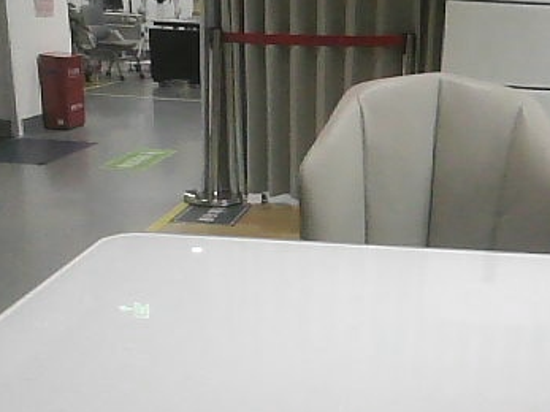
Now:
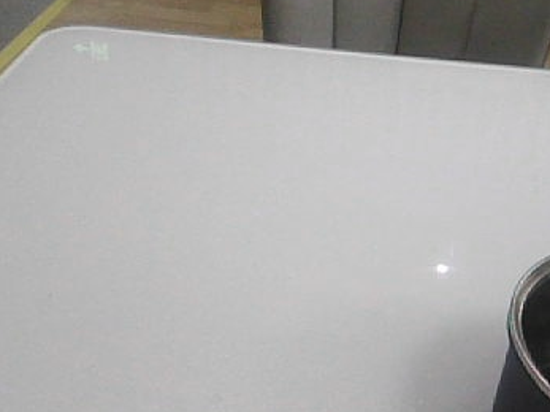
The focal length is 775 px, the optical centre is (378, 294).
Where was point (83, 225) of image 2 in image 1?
[131, 377]
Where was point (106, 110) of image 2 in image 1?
[159, 290]
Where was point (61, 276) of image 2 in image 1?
out of view
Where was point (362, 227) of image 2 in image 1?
[404, 375]
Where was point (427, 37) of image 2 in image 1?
hidden
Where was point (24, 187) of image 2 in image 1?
[77, 349]
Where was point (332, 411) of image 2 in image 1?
out of view
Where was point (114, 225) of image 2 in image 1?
[162, 377]
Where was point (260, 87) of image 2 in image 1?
[302, 272]
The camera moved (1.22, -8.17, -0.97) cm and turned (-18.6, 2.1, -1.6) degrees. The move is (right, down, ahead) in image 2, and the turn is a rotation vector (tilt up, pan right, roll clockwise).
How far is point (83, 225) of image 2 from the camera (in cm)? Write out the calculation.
In image 1: (131, 377)
Lens distortion: small
Without the rotation = (131, 377) rotated by (18.6, -2.1, 1.6) degrees = (95, 114)
Shift in y = 114 - 225 = -111 px
Pixels from centre = 114 - 294 = -180 px
Depth = (focal length × move down - pixels from centre × move ahead) / shift = (775 × (-8.17) - (-180) × (-0.97)) / (-111) = (-6331.75 - 174.6) / (-111) = -6506.35 / (-111) = 58.6 cm
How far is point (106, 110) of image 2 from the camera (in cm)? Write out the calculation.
In image 1: (159, 290)
Lens distortion: small
Without the rotation = (159, 290) rotated by (18.6, -2.1, 1.6) degrees = (118, 20)
Shift in y = 20 - 110 = -90 px
Pixels from centre = 20 - 294 = -274 px
Depth = (focal length × move down - pixels from centre × move ahead) / shift = (775 × (-8.17) - (-274) × (-0.97)) / (-90) = (-6331.75 - 265.78) / (-90) = -6597.53 / (-90) = 73.3 cm
